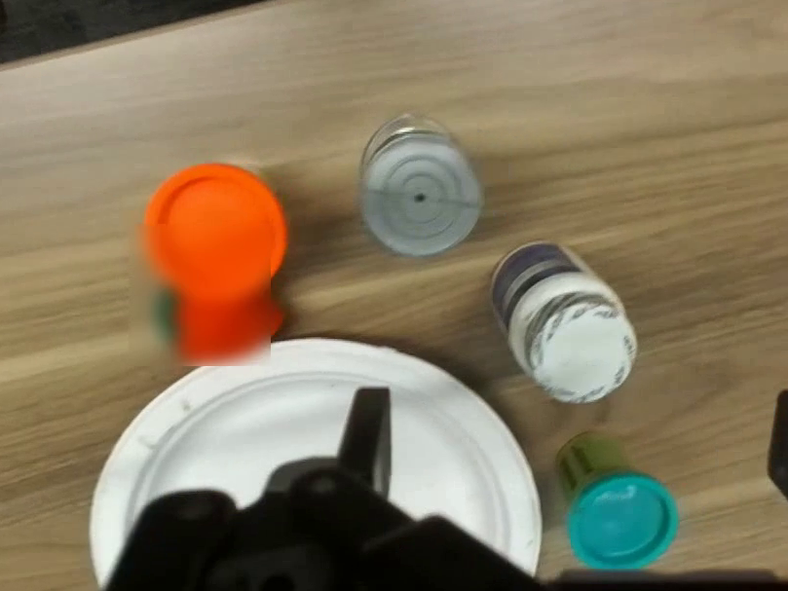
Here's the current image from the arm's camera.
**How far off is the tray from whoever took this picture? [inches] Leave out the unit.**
14.2

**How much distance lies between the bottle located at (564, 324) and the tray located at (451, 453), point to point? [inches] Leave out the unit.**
5.1

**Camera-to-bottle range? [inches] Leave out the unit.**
10.1

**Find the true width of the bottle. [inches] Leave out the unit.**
1.8

